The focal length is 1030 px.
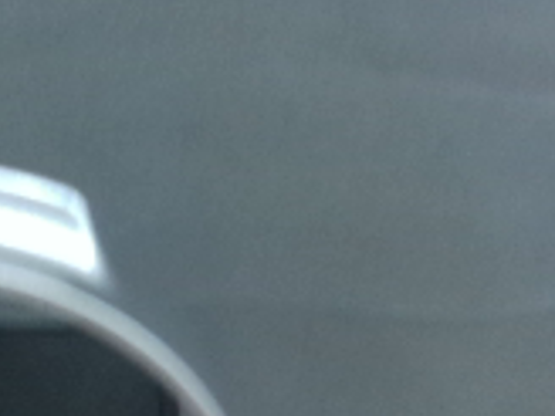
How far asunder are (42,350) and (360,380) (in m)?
0.27

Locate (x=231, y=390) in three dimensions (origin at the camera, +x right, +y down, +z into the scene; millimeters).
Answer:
(-24, 96, 545)

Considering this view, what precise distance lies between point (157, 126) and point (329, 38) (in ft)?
0.29

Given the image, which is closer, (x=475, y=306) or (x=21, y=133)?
(x=21, y=133)

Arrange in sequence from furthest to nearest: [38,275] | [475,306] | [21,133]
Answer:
[475,306] → [21,133] → [38,275]

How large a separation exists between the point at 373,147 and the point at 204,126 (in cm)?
8.4

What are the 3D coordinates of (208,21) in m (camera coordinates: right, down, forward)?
(-0.030, -0.082, 0.453)

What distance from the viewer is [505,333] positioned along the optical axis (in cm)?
56.6

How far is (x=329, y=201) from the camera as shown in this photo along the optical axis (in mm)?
508

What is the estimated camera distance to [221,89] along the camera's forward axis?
0.47 metres

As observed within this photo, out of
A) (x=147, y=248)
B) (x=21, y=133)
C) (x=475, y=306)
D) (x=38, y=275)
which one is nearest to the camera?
(x=38, y=275)

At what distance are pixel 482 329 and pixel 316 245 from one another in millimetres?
111

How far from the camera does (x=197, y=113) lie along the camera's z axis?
47.1 centimetres

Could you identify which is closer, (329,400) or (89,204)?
(89,204)

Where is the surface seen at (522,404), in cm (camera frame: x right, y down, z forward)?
(13.9, 11.1, 59.1)

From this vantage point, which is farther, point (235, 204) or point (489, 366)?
point (489, 366)

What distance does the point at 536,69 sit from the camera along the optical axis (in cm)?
50.0

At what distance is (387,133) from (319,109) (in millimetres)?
37

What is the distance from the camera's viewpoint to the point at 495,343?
0.57m

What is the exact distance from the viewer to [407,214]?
1.704ft

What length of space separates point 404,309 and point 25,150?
21.5 cm

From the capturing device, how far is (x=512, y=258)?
1.791ft

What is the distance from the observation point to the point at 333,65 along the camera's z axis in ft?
1.57
